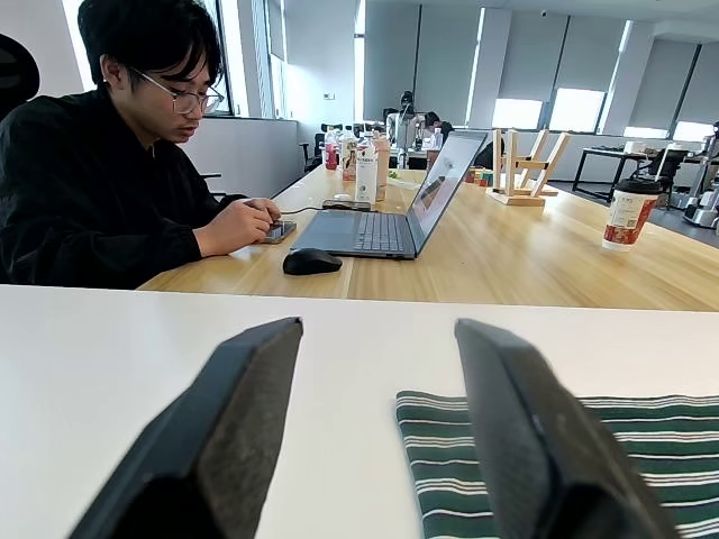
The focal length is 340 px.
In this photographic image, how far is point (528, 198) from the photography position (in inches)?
40.41

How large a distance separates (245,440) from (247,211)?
0.621 metres

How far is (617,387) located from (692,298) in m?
0.354

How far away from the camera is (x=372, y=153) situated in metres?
0.904

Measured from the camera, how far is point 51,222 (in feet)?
1.648

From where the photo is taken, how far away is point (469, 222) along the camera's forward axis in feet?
2.736

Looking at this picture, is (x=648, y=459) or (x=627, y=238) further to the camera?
(x=627, y=238)

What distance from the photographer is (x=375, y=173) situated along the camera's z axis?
3.049 feet

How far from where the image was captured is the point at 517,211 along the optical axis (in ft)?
3.147

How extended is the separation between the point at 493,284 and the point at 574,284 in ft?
0.440

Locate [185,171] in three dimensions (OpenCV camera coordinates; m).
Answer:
(-0.420, -0.280, 0.786)

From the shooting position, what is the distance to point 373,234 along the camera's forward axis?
0.697m

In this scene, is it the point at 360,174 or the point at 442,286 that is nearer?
the point at 442,286

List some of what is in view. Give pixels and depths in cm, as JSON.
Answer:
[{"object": "wooden table", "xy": [540, 253], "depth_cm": 66.6}]

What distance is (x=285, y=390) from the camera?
8.8cm

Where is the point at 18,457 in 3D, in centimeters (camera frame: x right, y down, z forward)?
(-23.6, 11.1, 22.4)

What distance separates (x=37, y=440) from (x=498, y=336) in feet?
1.054
